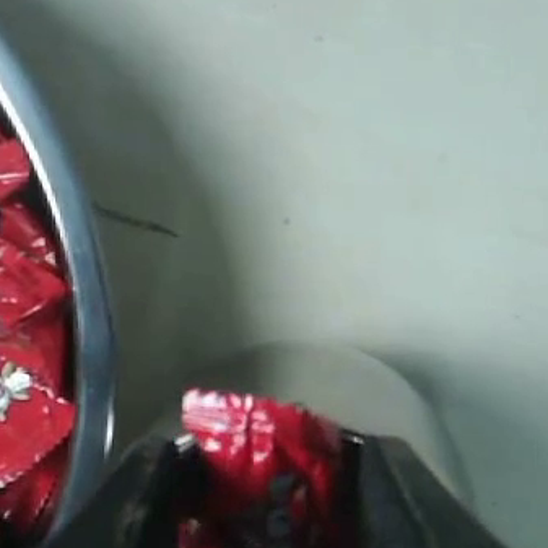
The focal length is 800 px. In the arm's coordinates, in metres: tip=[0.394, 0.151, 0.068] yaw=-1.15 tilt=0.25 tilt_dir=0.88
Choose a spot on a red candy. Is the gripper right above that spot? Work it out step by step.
Red candy: pixel (252, 431)
Spot straight below the gripper: (270, 494)
Error right in the image ≈ -0.001 m
Error up in the image ≈ 0.012 m
Image right, in the arm's axes = (cos(yaw), sin(yaw)) = (cos(-1.15), sin(-1.15)) = (0.408, -0.913)
Image up, in the arm's axes = (-sin(yaw), cos(yaw)) = (0.913, 0.408)
Move = error right × image right + error up × image up = -0.001 × (0.408, -0.913) + 0.012 × (0.913, 0.408) = (0.011, 0.006) m
Goal = tip + move = (0.394, 0.151) + (0.011, 0.006) = (0.405, 0.157) m
Length of the move = √(0.011² + 0.006²) = 0.013 m
Lined up (within 0.02 m)? 0.013 < 0.02, so yes
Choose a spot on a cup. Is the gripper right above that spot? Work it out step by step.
Cup: pixel (415, 397)
Spot straight below the gripper: (270, 494)
Error right in the image ≈ 0.029 m
Error up in the image ≈ -0.007 m (measured in the arm's xy plane; from this camera angle, the point appears above the landing spot)
Image right, in the arm's axes = (cos(yaw), sin(yaw)) = (cos(-1.15), sin(-1.15)) = (0.408, -0.913)
Image up, in the arm's axes = (-sin(yaw), cos(yaw)) = (0.913, 0.408)
Move = error right × image right + error up × image up = 0.029 × (0.408, -0.913) + (-0.007) × (0.913, 0.408) = (0.005, -0.029) m
Goal = tip + move = (0.394, 0.151) + (0.005, -0.029) = (0.399, 0.122) m
Length of the move = √(0.005² + (-0.029)²) = 0.029 m
Lined up (within 0.02 m)? 0.029 ≥ 0.02, so no
